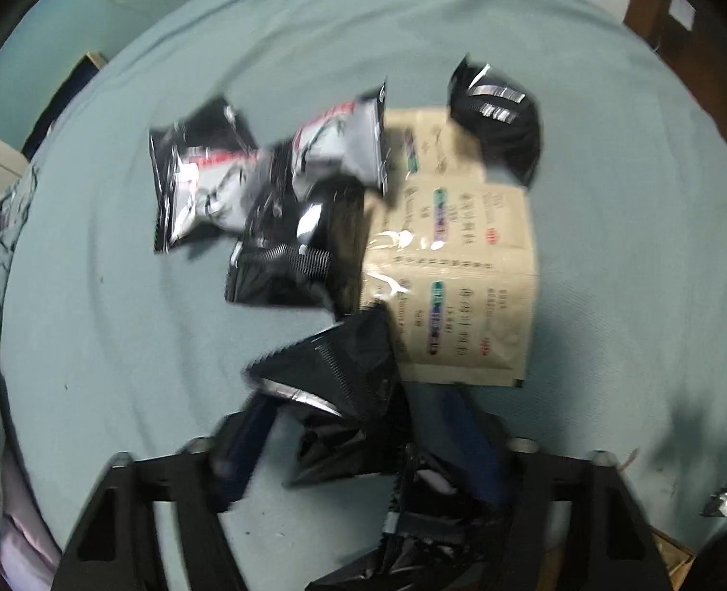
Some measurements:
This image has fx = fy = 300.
Which is farther out, the surface at x=443, y=126 or the surface at x=507, y=280?
Answer: The surface at x=443, y=126
Please report how much more distance separates the camera from the surface at x=174, y=254 than from the surface at x=451, y=259. Roughly is fine.
Answer: Around 27 mm
In three-dimensional space, how far apart are the surface at x=594, y=157 and the surface at x=443, y=126? Roughly is fine.
Answer: Around 94 mm
Is the gap between the camera and the surface at x=373, y=224 smaller than 200 mm? Return a boolean.
Answer: True
